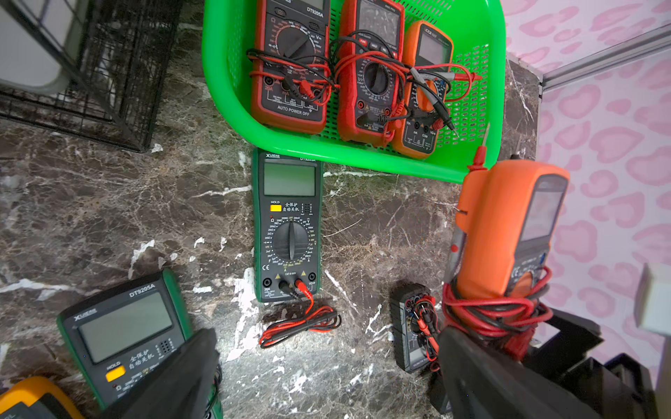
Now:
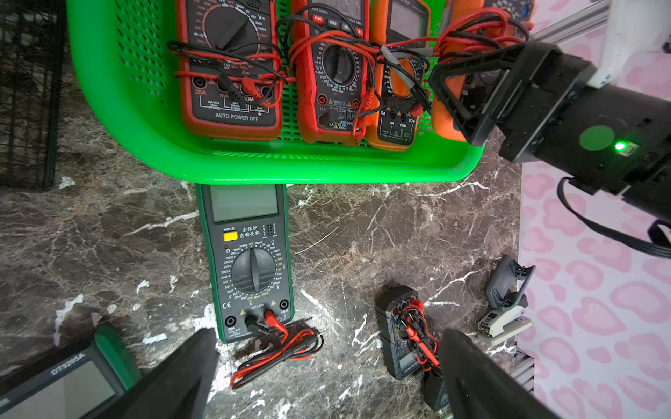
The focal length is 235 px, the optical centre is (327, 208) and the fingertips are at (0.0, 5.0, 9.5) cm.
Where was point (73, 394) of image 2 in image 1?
[143, 317]
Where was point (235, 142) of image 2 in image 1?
[288, 130]
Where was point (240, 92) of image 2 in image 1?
[298, 91]
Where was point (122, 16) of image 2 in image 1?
[230, 24]
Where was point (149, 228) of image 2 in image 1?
[211, 194]
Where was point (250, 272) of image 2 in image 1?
[288, 242]
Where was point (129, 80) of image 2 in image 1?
[228, 69]
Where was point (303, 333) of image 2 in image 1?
[324, 310]
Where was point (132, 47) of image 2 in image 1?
[231, 47]
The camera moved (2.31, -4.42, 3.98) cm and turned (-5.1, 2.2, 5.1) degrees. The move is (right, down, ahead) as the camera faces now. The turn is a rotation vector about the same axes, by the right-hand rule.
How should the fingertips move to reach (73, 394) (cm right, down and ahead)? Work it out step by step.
Same point in image 1: (143, 317)
Lens distortion: small
With the camera's turn undone = (143, 317) rotated by (5.1, -2.2, -5.1) degrees = (145, 311)
Disparity in y = 311 - 394 = -83 px
Pixels from centre = 311 - 208 = 103 px
Depth = (focal length · move down - pixels from centre · move ahead) / disparity = (235 · (-4.42) - 103 · 3.98) / (-83) = (-1038.7 - 409.94) / (-83) = -1448.64 / (-83) = 17.5 cm
Right of the camera ≈ -19.0 cm
Down from the camera ≈ 13.0 cm
From the fingertips = (right, down, depth) - fingertips = (-19.0, 13.0, 17.5) - (0.0, 5.0, 9.5) = (-19.0, 8.0, 8.0) cm
Would the fingertips close on that exact spot? no
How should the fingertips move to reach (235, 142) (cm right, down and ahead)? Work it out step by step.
Same point in image 1: (288, 130)
Lens distortion: small
With the camera's turn undone = (288, 130) rotated by (5.1, -2.2, -5.1) degrees = (269, 110)
Disparity in x = 269 - 235 = 34 px
Pixels from centre = 269 - 327 = -58 px
Depth = (focal length · move right - pixels from centre · move ahead) / disparity = (235 · 2.31 - (-58) · 3.98) / 34 = (542.85 - (-230.84)) / 34 = 773.69 / 34 = 22.8 cm
Right of the camera ≈ -9.0 cm
Down from the camera ≈ -6.1 cm
From the fingertips = (right, down, depth) - fingertips = (-9.0, -6.1, 22.8) - (0.0, 5.0, 9.5) = (-9.0, -11.1, 13.3) cm
Would the fingertips close on that exact spot? no
